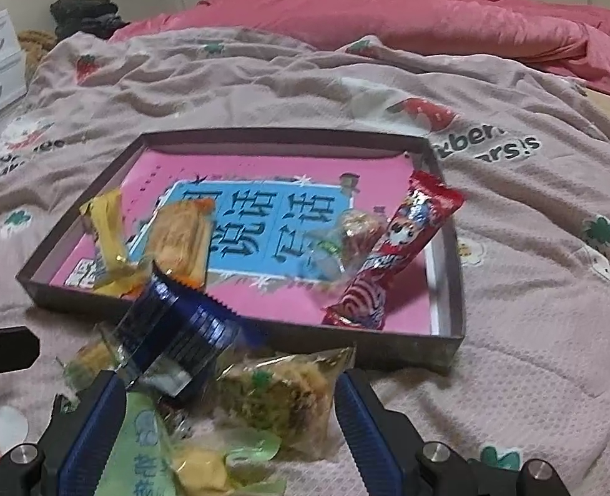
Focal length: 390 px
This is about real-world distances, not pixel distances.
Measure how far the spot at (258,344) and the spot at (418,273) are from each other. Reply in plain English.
Estimated: 12.4 centimetres.
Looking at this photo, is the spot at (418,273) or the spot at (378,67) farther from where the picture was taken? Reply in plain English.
The spot at (378,67), I'd say.
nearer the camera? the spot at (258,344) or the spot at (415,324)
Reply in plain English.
Should be the spot at (258,344).
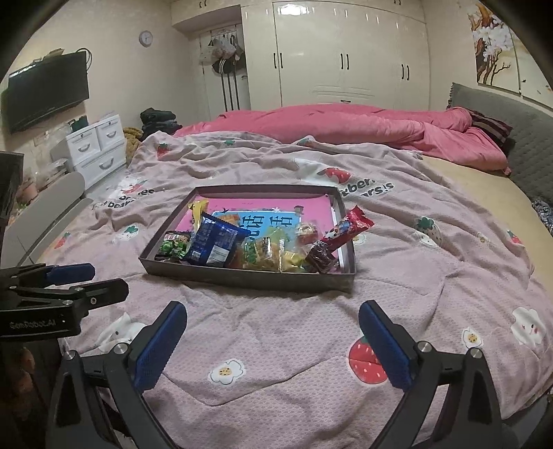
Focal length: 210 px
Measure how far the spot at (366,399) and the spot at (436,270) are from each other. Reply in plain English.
Estimated: 21.2 centimetres.
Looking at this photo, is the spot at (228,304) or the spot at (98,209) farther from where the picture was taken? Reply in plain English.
The spot at (98,209), I'd say.
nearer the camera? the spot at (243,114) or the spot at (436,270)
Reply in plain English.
Should be the spot at (436,270).
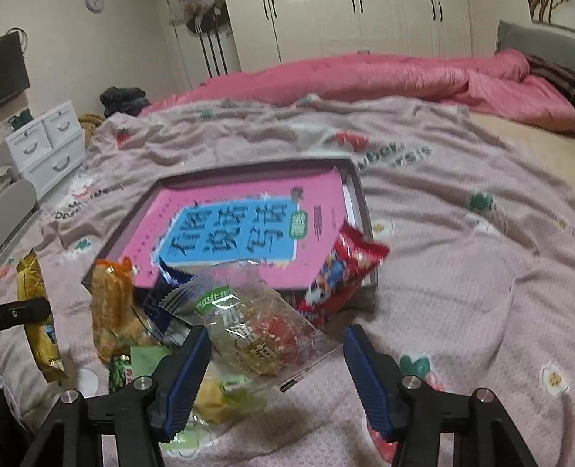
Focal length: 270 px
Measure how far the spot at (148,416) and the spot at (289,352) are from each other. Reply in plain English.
Estimated: 6.9 centimetres.
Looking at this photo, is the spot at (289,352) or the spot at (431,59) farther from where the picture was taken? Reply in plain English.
The spot at (431,59), I'd say.
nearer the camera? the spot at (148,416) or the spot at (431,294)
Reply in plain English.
Should be the spot at (148,416).
